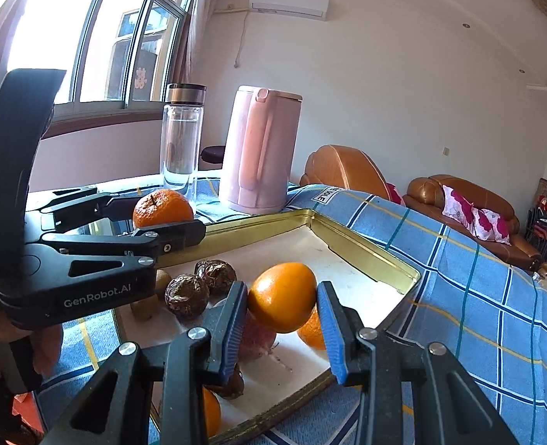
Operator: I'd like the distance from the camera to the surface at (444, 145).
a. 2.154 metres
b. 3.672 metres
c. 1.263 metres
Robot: a. 2.154 metres
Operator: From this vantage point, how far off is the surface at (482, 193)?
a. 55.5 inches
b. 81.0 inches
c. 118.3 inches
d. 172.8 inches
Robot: b. 81.0 inches
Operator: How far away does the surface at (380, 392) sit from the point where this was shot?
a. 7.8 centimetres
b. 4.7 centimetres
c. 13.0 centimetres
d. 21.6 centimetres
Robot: b. 4.7 centimetres
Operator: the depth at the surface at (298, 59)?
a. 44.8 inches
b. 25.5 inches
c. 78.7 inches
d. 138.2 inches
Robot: c. 78.7 inches
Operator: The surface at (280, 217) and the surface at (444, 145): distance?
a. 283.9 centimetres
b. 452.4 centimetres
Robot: a. 283.9 centimetres
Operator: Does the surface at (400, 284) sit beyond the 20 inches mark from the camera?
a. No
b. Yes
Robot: a. No
